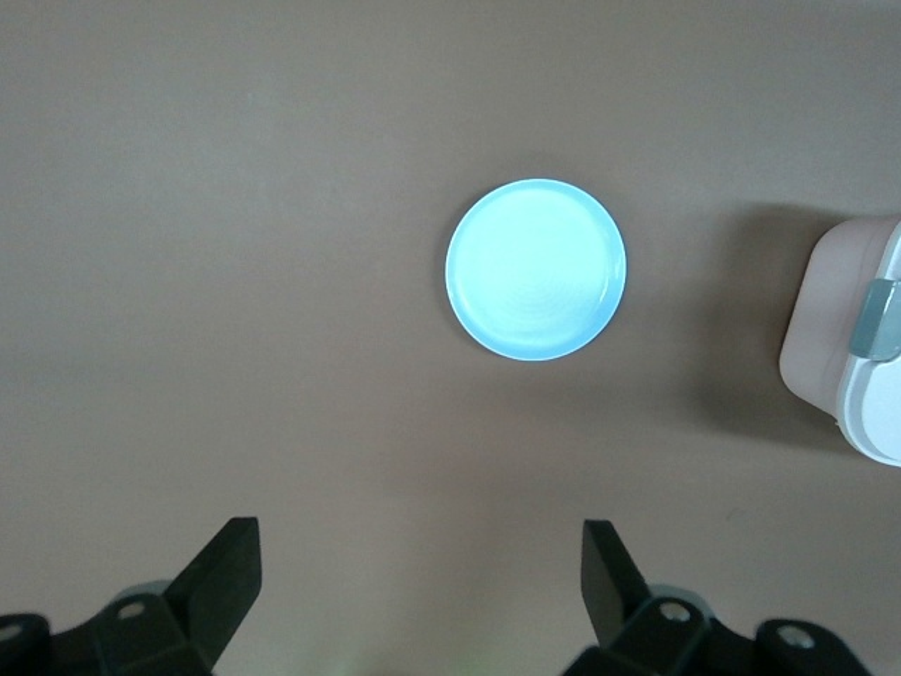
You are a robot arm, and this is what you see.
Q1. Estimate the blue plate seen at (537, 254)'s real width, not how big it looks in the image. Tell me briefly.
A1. About 18.5 centimetres, judging by the image.

